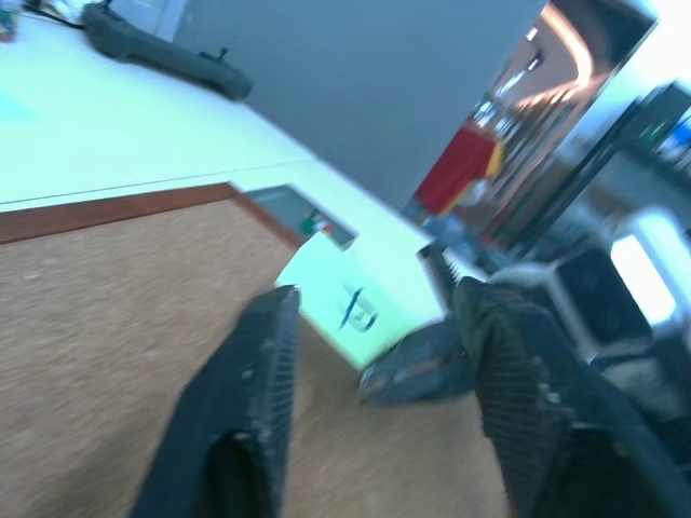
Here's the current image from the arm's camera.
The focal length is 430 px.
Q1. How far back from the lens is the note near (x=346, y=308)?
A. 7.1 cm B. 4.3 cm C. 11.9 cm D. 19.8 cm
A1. D

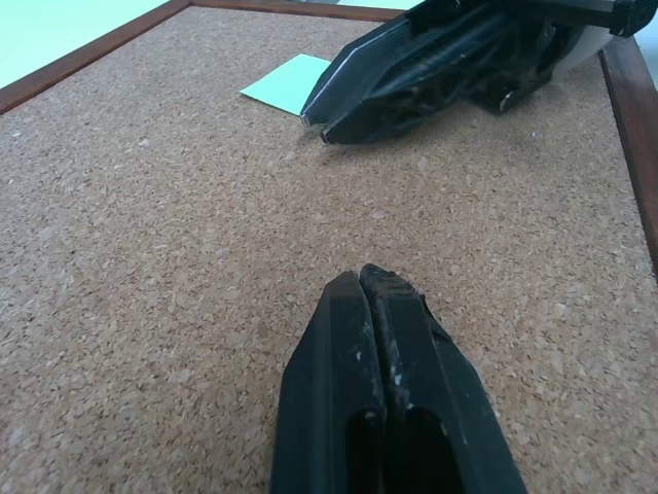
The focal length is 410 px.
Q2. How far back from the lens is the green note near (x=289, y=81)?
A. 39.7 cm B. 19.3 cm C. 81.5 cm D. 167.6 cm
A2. B

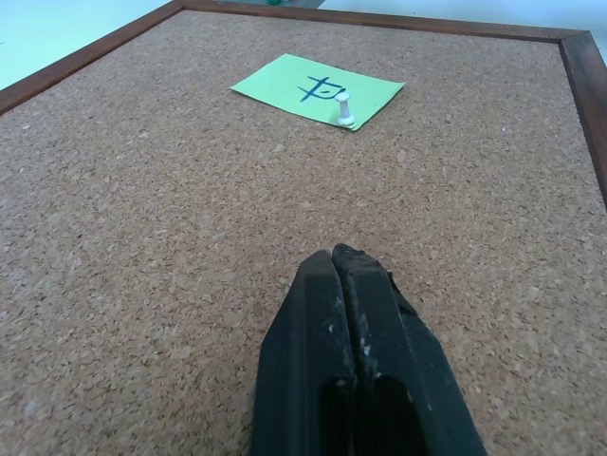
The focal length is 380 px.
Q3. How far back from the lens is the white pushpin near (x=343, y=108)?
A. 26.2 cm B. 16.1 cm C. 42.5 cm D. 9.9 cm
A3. B

